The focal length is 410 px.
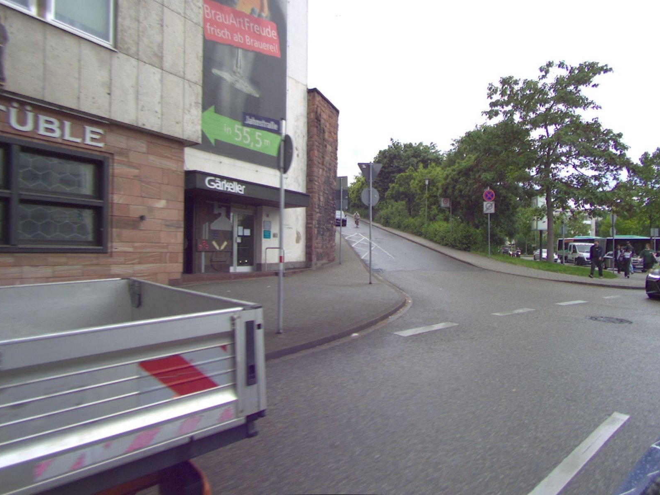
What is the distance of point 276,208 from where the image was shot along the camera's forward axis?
624 inches

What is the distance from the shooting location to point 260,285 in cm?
1161

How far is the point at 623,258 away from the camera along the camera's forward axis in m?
21.2

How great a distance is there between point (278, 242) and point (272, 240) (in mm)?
418

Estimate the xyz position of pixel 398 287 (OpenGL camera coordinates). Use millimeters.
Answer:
(2076, -1177, -12370)

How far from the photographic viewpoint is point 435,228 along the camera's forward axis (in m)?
31.2

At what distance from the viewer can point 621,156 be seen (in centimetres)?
2020

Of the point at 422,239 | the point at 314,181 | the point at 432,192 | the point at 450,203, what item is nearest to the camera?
the point at 314,181

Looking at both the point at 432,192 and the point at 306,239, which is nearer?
the point at 306,239

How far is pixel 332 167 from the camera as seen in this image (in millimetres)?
19082

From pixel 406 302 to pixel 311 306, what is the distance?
2.40 meters

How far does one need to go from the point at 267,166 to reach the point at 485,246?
52.8 ft

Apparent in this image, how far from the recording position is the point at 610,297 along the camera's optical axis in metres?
11.8

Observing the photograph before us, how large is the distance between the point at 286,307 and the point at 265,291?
7.24ft

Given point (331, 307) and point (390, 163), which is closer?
point (331, 307)

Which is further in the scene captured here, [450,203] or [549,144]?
[450,203]

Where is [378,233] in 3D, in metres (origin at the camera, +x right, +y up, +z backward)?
(4.37, 1.18, -36.75)

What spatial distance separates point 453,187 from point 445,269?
10396 mm

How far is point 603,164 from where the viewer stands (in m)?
21.5

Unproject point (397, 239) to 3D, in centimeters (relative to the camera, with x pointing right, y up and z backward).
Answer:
(518, 57, -3127)

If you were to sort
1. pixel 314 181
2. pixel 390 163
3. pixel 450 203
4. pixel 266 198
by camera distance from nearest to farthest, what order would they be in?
pixel 266 198
pixel 314 181
pixel 450 203
pixel 390 163

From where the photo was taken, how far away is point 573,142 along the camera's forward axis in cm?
2012

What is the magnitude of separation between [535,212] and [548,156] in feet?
24.0
